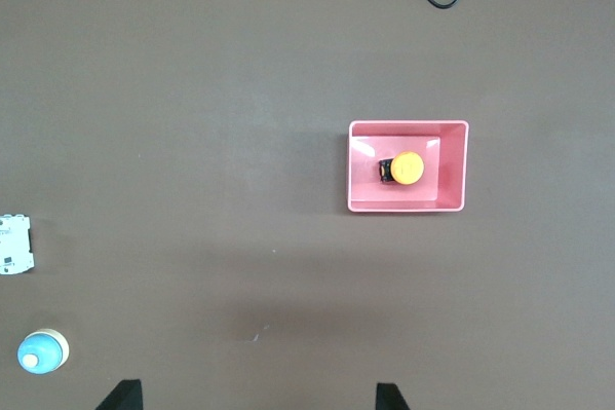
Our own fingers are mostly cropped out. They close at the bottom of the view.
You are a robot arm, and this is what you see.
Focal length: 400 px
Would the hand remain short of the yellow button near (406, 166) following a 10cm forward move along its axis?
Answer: yes
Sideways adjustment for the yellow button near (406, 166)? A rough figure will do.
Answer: Just about 0.15m right.
